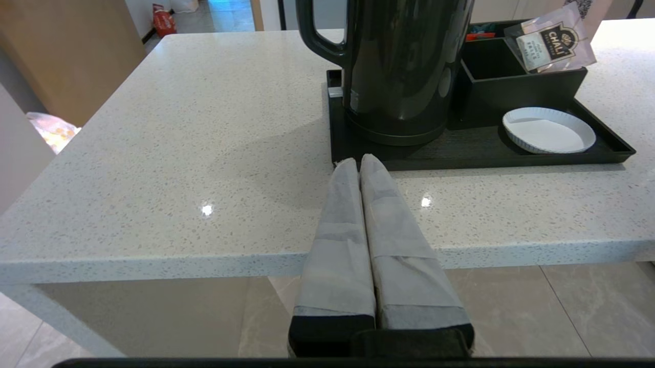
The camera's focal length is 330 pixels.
> Find the depth of pixel (79, 113).
(a) 1309 cm
(b) 289 cm
(c) 615 cm
(d) 136 cm
d
> quick q: pixel (63, 278) farther from cam than pixel (241, 297)?
(a) Yes
(b) No
b
> Which of these is closer to the viewer: pixel (581, 144) or the kettle at (404, 66)?
(a) the kettle at (404, 66)
(b) pixel (581, 144)
a
> Is pixel (32, 17) more remote from the camera than pixel (492, 245)?
(a) No
(b) Yes
b
> For this image, determine the depth of pixel (561, 136).
(a) 26 cm
(b) 43 cm
b
> Let me check the distance from pixel (79, 113) to pixel (492, 245).
(a) 402 cm
(b) 103 cm
(c) 255 cm
(d) 162 cm
d
> distance pixel (581, 144) and the kettle at (404, 66)
(a) 26 cm
(b) 38 cm
(c) 56 cm
a
